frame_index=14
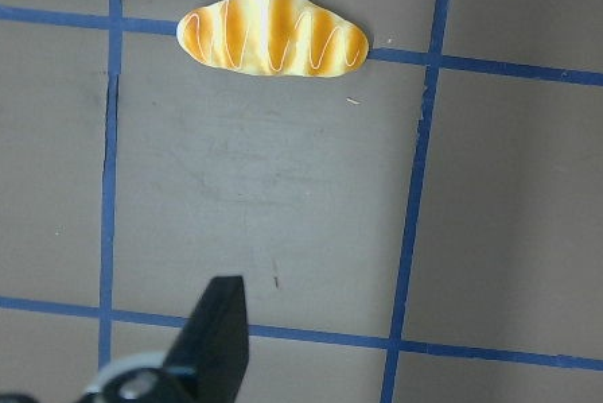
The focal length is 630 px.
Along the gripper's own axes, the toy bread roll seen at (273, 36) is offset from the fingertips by ten centimetres left, five centimetres up and twenty-nine centimetres forward.
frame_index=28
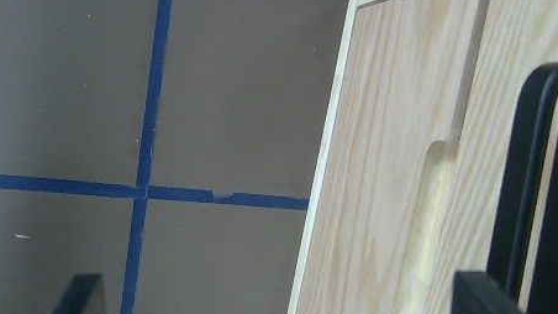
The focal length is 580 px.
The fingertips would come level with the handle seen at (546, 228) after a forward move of six centimetres.
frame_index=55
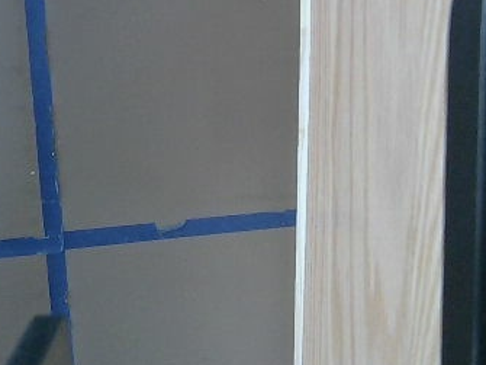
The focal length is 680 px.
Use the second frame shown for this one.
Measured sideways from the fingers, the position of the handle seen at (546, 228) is ten centimetres right.
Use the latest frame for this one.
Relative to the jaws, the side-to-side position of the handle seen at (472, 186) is four centimetres right.
